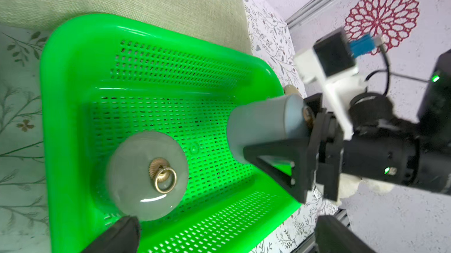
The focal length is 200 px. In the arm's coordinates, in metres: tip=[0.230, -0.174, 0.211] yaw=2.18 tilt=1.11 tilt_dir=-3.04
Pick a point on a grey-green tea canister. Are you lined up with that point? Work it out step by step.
Grey-green tea canister: at (265, 126)
Spot straight below the gripper: (111, 217)
Offset right in the image ≈ 0.095 m
Offset up in the image ≈ 0.087 m
Image right, in the arm's axes = (cos(yaw), sin(yaw)) = (cos(2.18), sin(2.18)) = (-0.572, 0.820)
Image up, in the arm's axes = (-sin(yaw), cos(yaw)) = (-0.820, -0.572)
Move = offset right × image right + offset up × image up = 0.095 × (-0.572, 0.820) + 0.087 × (-0.820, -0.572) = (-0.126, 0.028) m
New position = tip + move = (0.230, -0.174) + (-0.126, 0.028) = (0.104, -0.146) m
Distance to move = √((-0.126)² + 0.028²) = 0.129 m
Lined up (within 0.02 m)? 0.129 ≥ 0.02, so no
